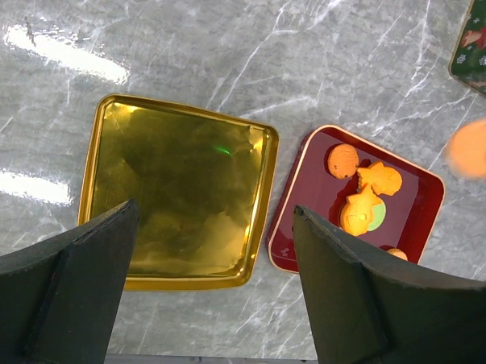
Q1. Would the NumPy slice img[:, img.shape[1] // 2:] include the orange swirl cookie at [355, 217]?
A1. Yes.

Q2. If the orange swirl cookie were pushed a little toward the left edge of the frame, would it get farther from the centre?
A2. No.

